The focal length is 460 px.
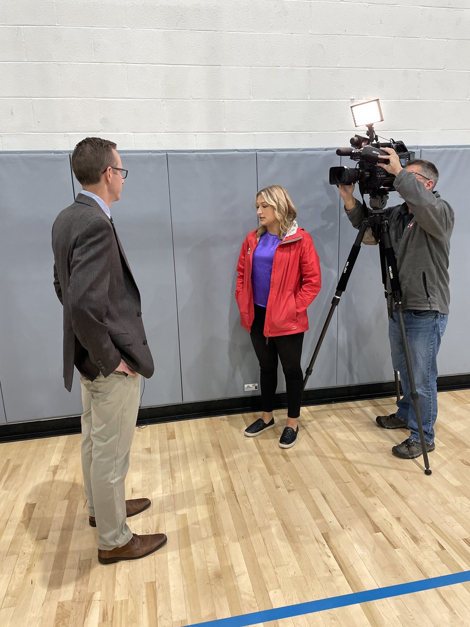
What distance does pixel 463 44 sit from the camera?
312 centimetres

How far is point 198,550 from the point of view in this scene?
2.04 meters

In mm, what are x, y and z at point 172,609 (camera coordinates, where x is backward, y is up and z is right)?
(-1756, -1132, -241)

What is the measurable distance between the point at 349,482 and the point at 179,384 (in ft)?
4.20

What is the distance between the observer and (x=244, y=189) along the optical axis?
9.61 ft

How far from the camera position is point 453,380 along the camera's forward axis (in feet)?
11.6

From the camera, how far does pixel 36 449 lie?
2.91 m

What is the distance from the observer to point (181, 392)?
3172mm

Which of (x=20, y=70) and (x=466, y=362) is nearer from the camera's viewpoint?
(x=20, y=70)

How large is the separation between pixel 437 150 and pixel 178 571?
294 cm

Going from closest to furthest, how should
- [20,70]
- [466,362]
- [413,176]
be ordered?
[413,176], [20,70], [466,362]

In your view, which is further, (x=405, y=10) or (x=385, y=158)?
(x=405, y=10)

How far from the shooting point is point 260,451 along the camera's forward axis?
2.79 meters

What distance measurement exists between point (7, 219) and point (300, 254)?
1.75 m

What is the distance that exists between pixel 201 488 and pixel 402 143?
216 centimetres

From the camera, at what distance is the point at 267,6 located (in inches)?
111

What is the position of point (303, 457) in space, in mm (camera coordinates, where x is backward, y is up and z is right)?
(-2715, -852, 406)

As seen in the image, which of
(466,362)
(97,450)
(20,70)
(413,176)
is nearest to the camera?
(97,450)

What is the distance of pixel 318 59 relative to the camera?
2971 mm

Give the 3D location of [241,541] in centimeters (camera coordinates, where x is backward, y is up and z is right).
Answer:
(-209, -104, 3)

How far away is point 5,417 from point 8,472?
17.5 inches

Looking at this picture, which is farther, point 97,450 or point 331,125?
point 331,125

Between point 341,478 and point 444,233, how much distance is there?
142 cm
